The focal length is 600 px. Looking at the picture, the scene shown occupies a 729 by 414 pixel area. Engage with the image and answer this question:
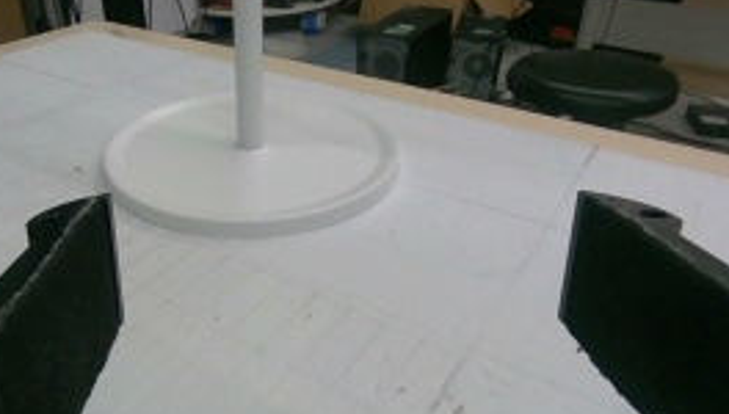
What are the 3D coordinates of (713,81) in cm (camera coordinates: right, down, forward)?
(116.6, -42.6, 220.6)

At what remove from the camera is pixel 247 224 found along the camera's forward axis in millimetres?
343

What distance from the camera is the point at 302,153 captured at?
1.381 ft

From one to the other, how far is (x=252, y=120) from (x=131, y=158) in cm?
8.9

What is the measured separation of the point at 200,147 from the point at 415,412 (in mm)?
252

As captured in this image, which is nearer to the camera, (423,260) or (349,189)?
(423,260)

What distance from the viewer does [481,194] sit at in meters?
0.406

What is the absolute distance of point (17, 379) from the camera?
0.063 metres

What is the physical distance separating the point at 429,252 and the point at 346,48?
8.903ft

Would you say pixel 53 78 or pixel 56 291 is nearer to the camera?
pixel 56 291

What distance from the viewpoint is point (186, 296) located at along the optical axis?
297 millimetres

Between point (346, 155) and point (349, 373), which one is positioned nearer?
point (349, 373)

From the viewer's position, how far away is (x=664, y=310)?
85 millimetres

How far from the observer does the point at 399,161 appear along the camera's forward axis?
44.0cm

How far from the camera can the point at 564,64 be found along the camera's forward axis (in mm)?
1304

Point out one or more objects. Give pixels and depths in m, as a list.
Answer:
- stand (247, 169): 0.396 m

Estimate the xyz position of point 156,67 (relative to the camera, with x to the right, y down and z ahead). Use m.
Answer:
(-0.214, -0.144, 0.593)

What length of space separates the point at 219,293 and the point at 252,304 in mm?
20
